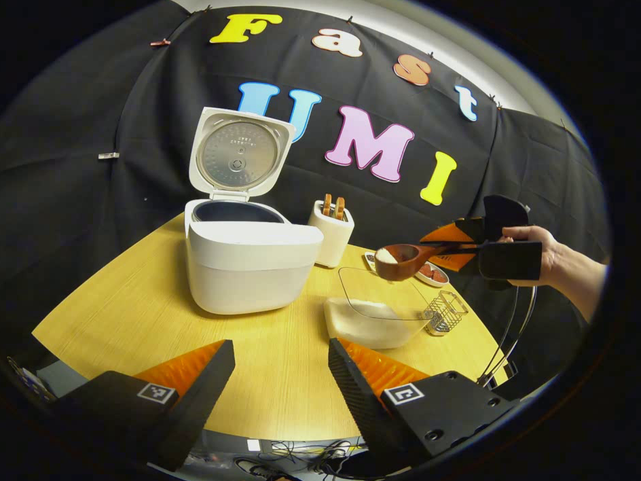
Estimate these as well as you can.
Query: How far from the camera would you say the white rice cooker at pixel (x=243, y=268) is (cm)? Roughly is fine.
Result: 29 cm
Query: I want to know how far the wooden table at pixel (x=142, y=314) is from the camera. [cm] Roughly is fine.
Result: 26 cm
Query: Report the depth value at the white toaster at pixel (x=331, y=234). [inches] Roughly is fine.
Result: 23 in
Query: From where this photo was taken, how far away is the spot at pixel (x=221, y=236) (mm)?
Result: 266 mm
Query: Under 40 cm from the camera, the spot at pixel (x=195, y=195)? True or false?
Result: False
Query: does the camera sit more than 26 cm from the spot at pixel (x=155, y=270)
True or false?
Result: True
